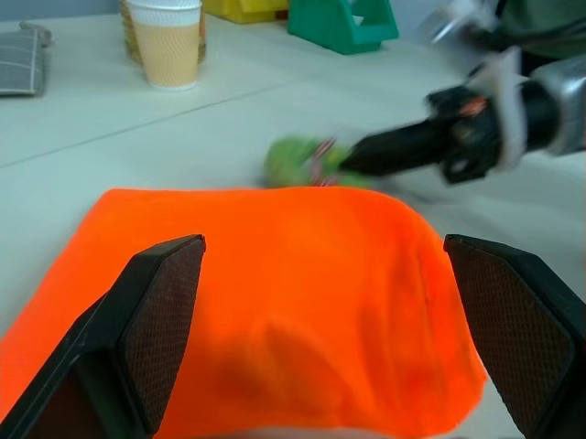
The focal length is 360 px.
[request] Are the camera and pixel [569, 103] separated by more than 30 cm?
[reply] no
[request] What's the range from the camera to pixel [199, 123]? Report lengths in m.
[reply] Somewhere near 0.348 m.
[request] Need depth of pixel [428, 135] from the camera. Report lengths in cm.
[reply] 23.3 cm, roughly.
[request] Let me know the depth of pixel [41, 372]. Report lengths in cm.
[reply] The camera is 5.5 cm from pixel [41, 372].
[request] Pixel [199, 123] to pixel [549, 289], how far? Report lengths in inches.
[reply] Somewhere around 13.0 in.
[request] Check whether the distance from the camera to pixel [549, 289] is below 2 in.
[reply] no
